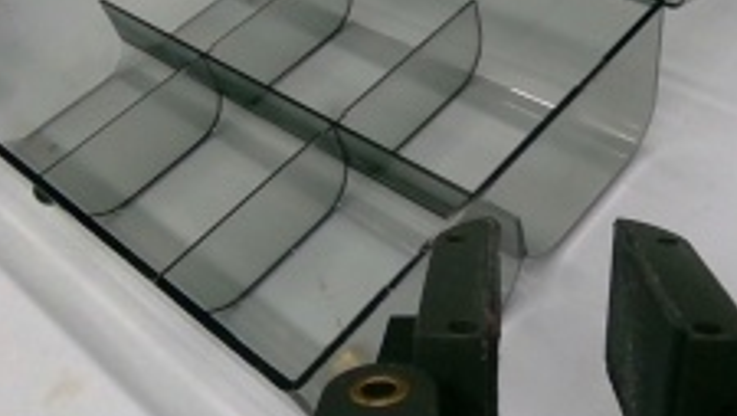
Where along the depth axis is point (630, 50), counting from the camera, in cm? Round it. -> Looks like 16 cm.
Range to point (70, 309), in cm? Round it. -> The depth is 21 cm.
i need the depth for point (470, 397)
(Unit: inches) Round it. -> It's about 3 in away.
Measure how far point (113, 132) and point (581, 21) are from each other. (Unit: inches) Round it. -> I get 5 in.
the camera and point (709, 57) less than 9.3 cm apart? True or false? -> false
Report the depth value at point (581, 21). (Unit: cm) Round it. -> Approximately 18 cm.
